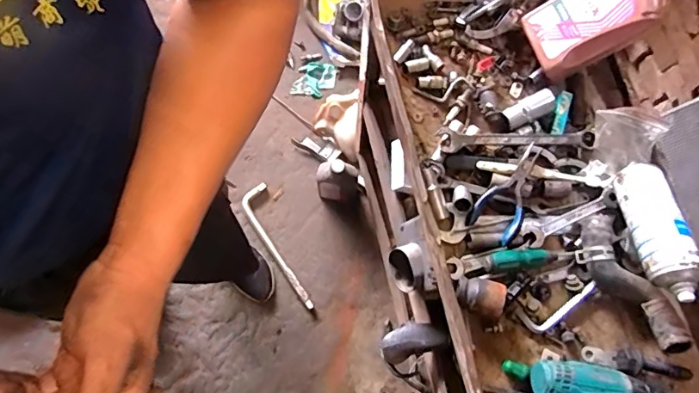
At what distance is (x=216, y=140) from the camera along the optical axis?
370 mm

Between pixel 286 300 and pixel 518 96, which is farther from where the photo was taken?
pixel 286 300

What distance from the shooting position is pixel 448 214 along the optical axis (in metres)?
0.72

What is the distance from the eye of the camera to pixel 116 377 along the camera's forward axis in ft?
0.98

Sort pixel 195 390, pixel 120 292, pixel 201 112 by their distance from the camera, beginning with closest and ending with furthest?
pixel 120 292 → pixel 201 112 → pixel 195 390

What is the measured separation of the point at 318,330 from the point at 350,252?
0.23 meters

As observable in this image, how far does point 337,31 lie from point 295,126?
34.8 centimetres

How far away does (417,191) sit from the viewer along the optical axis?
0.70 m

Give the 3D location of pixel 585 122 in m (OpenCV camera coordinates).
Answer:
(0.371, -0.117, 0.771)

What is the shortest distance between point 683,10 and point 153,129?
45.24 inches

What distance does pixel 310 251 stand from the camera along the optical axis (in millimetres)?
1416

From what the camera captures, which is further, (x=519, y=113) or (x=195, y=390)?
(x=195, y=390)

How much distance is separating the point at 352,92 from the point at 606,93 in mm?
827

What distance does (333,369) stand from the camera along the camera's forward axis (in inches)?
52.00

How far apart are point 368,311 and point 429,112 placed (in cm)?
73.7

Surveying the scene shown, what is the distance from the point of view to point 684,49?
1079mm

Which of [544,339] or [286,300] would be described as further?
[286,300]

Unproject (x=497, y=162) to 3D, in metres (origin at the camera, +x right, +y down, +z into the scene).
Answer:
(0.223, -0.052, 0.737)

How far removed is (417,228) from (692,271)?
1.443ft

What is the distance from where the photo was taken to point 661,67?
115.9 cm

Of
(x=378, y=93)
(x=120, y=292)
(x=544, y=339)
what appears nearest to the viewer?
(x=120, y=292)

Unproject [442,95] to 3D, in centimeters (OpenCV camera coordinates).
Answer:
(14.8, -16.2, 78.4)

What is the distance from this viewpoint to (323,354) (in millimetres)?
1328
